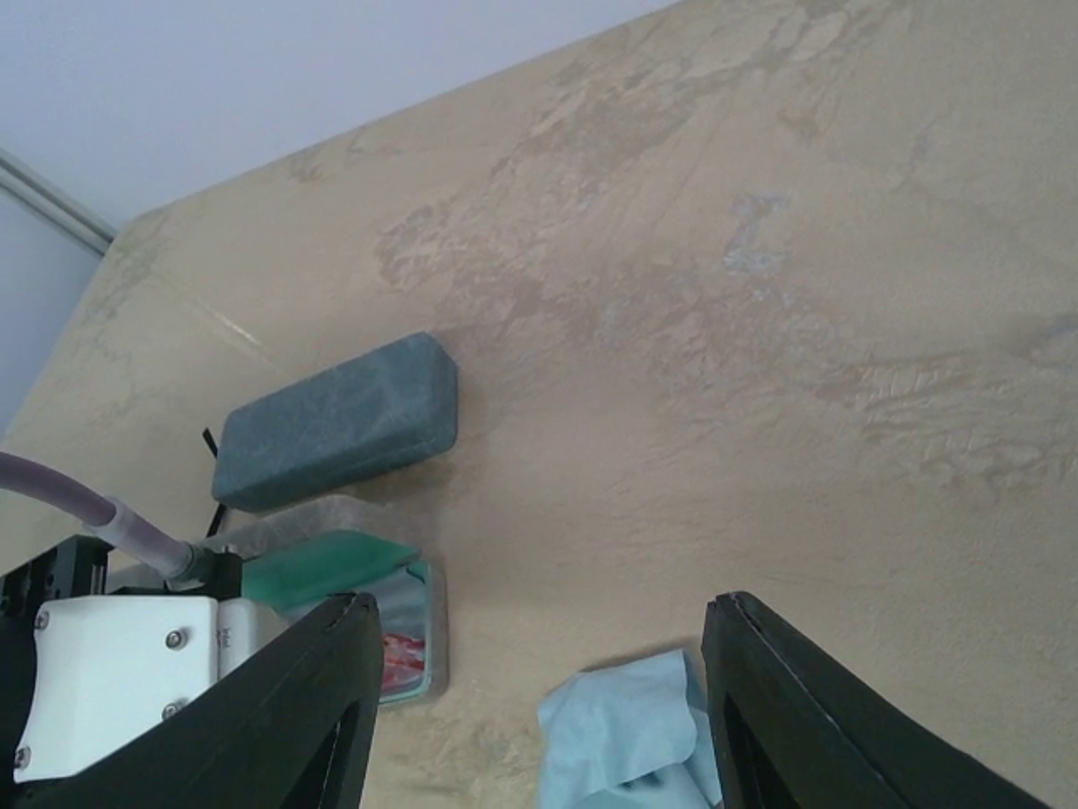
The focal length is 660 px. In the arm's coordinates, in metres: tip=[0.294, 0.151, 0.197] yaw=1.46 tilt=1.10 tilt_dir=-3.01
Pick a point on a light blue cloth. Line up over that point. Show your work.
Light blue cloth: pixel (627, 728)
Going straight down, the gripper lands at: (770, 754)
Gap right in the picture: about -0.047 m
Gap up in the picture: about 0.009 m
Picture right, in the arm's axes = (cos(yaw), sin(yaw)) = (cos(1.46), sin(1.46)) = (0.111, 0.994)
Picture up, in the arm's axes = (-sin(yaw), cos(yaw)) = (-0.994, 0.111)
Move = gap right * picture right + gap up * picture up = -0.047 * (0.111, 0.994) + 0.009 * (-0.994, 0.111) = (-0.014, -0.046) m
New position = tip + move = (0.294, 0.151) + (-0.014, -0.046) = (0.280, 0.105) m
Distance to move = sqrt((-0.014)^2 + (-0.046)^2) = 0.048 m
Lined up before the move (within 0.02 m)? 0.048 >= 0.02, so no
